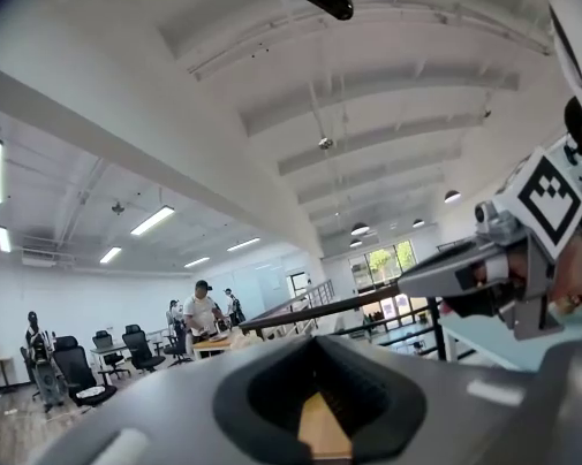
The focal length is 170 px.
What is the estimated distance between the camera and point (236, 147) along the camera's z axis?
2.15 meters

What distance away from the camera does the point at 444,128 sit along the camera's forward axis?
9.706ft

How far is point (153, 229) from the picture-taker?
4410 millimetres

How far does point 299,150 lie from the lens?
354.2cm

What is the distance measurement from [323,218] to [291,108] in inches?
164.54

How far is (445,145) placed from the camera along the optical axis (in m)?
3.80

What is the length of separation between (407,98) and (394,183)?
328.3 cm

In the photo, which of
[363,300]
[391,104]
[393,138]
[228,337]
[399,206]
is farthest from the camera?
[399,206]

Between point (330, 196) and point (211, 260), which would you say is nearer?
point (330, 196)

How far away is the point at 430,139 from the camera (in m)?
3.58

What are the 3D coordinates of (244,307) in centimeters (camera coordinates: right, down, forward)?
(-168.1, 265.8, 579.5)

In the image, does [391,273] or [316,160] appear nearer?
[316,160]

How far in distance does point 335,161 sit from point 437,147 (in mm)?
3295

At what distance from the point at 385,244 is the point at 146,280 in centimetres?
848.9

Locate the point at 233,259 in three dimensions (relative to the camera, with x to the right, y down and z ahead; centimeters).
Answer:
(-216.3, 98.8, 634.7)

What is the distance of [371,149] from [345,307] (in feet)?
13.12

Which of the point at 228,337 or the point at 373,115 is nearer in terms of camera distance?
the point at 228,337

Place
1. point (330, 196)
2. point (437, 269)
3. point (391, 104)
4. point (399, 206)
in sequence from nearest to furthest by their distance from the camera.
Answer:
point (437, 269) → point (391, 104) → point (330, 196) → point (399, 206)

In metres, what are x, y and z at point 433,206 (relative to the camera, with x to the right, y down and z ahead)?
(5.783, -1.190, 5.781)

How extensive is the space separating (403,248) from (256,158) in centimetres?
596.5

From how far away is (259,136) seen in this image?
292.3 cm

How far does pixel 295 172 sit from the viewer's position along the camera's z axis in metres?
3.89

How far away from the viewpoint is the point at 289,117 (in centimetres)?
241.9
